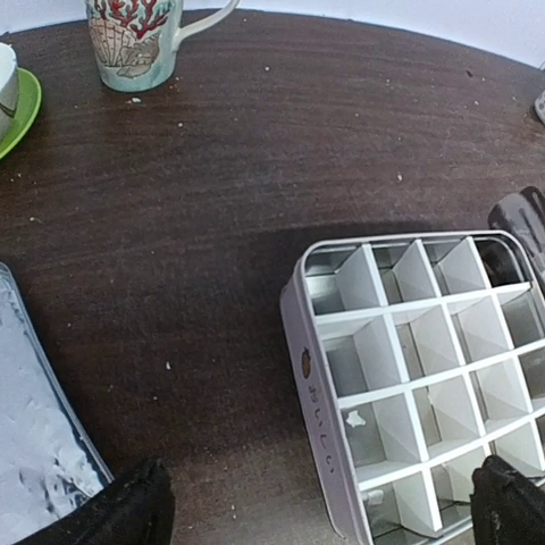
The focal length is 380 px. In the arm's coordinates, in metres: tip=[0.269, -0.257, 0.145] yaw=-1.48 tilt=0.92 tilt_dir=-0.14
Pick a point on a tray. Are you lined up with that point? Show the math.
Tray: pixel (426, 349)
Spot straight below the gripper: (257, 469)
Error right in the picture ≈ 0.107 m
Error up in the picture ≈ 0.079 m
Picture right, in the arm's axes = (cos(yaw), sin(yaw)) = (cos(-1.48), sin(-1.48)) = (0.091, -0.996)
Picture up, in the arm's axes = (-sin(yaw), cos(yaw)) = (0.996, 0.091)
Move = error right × picture right + error up × picture up = 0.107 × (0.091, -0.996) + 0.079 × (0.996, 0.091) = (0.088, -0.099) m
Goal = tip + move = (0.269, -0.257) + (0.088, -0.099) = (0.357, -0.356) m
Distance to move = √(0.088² + (-0.099)²) = 0.132 m
Lined up (within 0.02 m)? 0.132 ≥ 0.02, so no
